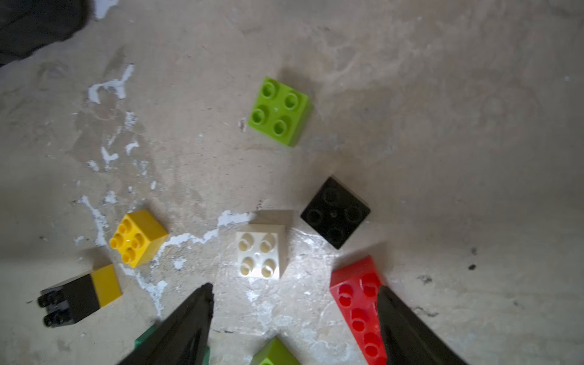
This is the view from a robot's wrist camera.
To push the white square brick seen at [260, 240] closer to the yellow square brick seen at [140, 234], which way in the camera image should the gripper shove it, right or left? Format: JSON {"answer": "left"}
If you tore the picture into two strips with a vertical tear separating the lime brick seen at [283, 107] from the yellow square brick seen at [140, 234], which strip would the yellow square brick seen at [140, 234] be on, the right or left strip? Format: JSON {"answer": "left"}
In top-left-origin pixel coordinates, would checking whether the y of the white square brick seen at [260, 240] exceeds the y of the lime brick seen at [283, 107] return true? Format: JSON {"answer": "yes"}
